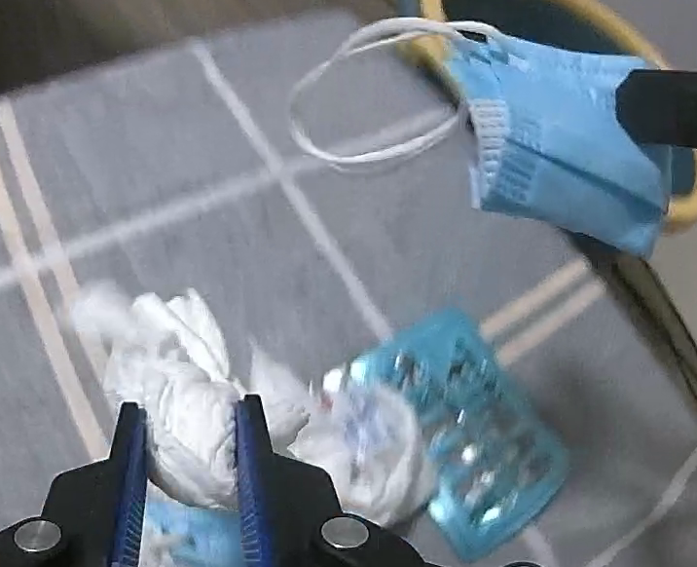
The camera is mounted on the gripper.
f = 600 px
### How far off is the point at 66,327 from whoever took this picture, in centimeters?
Approximately 22.2 centimeters.

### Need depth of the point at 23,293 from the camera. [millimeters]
The camera is 222 millimeters from the point at 23,293.

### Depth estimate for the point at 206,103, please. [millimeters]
303 millimeters.

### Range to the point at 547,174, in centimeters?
Its depth is about 13.5 centimeters.

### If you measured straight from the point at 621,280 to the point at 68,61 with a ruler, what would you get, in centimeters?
About 70.4 centimeters apart.

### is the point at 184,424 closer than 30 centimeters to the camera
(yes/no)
yes

